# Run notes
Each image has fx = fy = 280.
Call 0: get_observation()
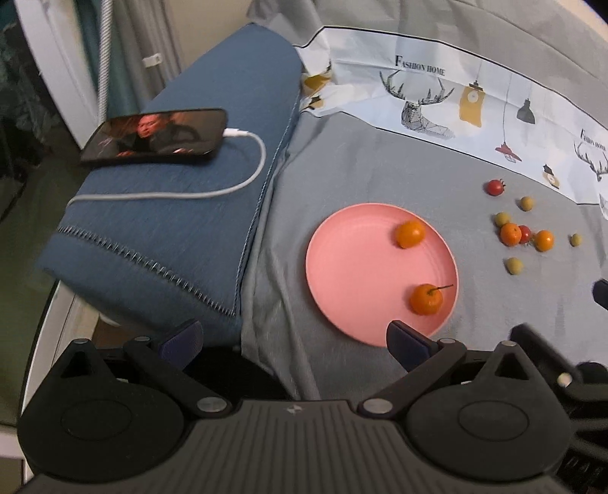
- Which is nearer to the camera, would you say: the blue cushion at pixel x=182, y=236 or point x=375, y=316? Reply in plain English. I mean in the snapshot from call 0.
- I'd say the blue cushion at pixel x=182, y=236.
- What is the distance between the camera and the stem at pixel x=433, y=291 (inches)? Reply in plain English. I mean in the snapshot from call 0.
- 12.0 inches or so.
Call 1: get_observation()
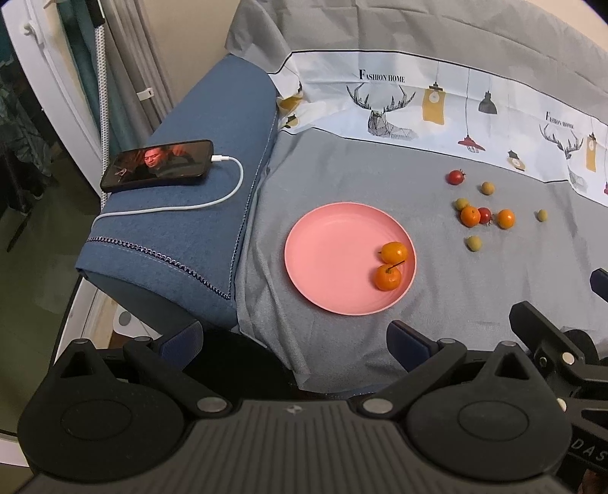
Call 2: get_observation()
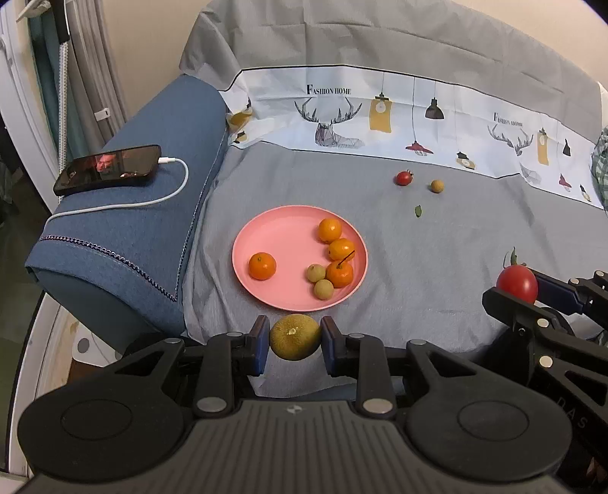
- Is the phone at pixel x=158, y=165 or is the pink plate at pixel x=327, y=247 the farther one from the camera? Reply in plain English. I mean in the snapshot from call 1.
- The more distant is the pink plate.
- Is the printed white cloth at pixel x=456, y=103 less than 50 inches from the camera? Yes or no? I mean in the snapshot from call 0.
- yes
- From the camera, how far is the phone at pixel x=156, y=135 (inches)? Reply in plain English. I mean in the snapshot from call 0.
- It's 9.4 inches away.
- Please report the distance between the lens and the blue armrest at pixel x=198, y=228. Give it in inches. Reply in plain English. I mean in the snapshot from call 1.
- The camera is 12.5 inches from the blue armrest at pixel x=198, y=228.
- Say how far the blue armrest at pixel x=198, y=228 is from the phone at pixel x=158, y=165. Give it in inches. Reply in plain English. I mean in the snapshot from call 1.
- My estimate is 4.3 inches.
